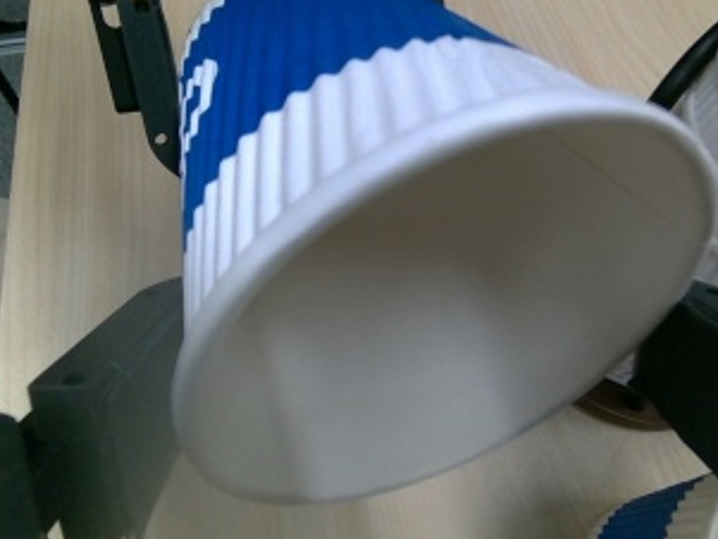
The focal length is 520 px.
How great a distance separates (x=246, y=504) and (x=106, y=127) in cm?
20.5

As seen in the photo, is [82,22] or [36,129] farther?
[82,22]

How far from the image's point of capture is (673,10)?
1.121 ft

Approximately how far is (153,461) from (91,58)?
11.89 inches

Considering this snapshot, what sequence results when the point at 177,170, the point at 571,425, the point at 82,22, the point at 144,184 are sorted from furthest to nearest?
the point at 82,22
the point at 144,184
the point at 571,425
the point at 177,170

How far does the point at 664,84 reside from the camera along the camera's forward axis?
0.457ft

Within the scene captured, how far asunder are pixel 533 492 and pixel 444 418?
134 mm

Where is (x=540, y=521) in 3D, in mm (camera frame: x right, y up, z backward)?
(70, -97, -198)

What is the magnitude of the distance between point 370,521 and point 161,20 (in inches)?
7.00

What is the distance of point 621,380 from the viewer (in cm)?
20.8

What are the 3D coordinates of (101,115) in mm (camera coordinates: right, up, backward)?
(-138, 83, -282)

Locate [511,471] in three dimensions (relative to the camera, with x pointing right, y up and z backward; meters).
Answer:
(0.061, -0.081, -0.206)

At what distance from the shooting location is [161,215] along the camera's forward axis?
0.832 feet

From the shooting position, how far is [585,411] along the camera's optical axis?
21.7cm

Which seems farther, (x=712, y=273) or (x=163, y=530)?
(x=163, y=530)

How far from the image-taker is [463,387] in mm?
97

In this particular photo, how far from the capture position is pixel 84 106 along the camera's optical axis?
11.20 inches

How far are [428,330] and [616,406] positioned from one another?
0.147m

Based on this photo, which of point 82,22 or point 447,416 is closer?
point 447,416

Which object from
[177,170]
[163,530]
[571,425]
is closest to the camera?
[177,170]

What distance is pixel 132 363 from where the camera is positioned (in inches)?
2.61

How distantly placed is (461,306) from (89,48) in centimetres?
30.3

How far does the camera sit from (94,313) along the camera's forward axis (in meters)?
0.230
